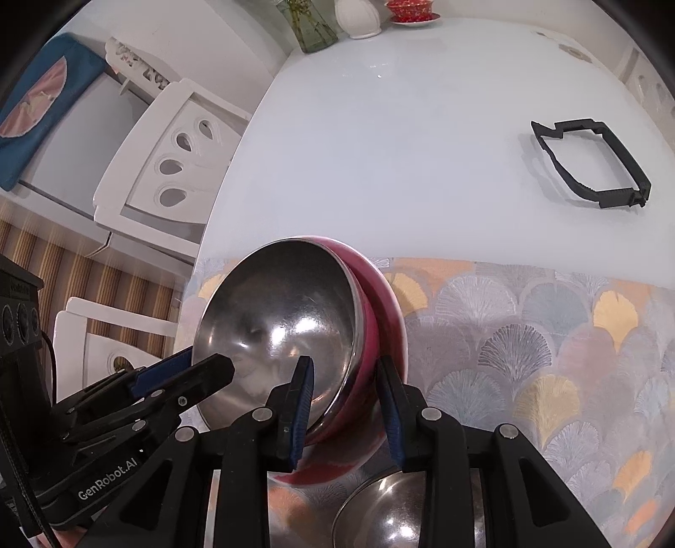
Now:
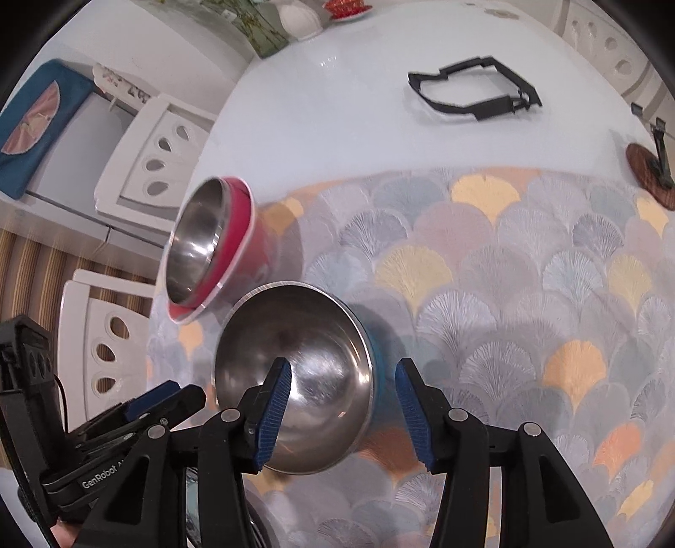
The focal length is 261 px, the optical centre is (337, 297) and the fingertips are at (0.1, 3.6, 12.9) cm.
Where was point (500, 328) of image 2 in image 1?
[599, 449]
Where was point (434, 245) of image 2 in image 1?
[572, 375]
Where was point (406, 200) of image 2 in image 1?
[557, 319]
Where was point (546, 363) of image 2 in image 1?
[618, 471]
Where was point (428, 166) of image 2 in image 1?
[566, 267]
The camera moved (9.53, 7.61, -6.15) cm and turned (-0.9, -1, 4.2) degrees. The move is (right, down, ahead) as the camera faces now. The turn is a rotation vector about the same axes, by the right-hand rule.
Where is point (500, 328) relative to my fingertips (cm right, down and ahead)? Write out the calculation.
Match in image 1: (599, 449)
Lens distortion: too large to triangulate
Depth ≈ 14.7 cm
Right of the camera ≈ 10.7 cm
Down from the camera ≈ 2.0 cm
Offset = (right, down, depth) - fingertips = (10.7, 2.0, 14.7) - (0.1, 3.6, 12.9) = (10.6, -1.6, 1.8) cm
Between the fingers? no
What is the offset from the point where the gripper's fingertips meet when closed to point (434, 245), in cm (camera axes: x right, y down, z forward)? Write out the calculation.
Match in image 1: (572, 375)
Lens distortion: too large to triangulate
Depth ≈ 17.5 cm
Right of the camera ≈ 6.9 cm
Down from the camera ≈ -3.7 cm
Offset = (right, down, depth) - fingertips = (6.9, -3.7, 17.5) - (0.1, 3.6, 12.9) = (6.8, -7.3, 4.6) cm
Between the fingers? no
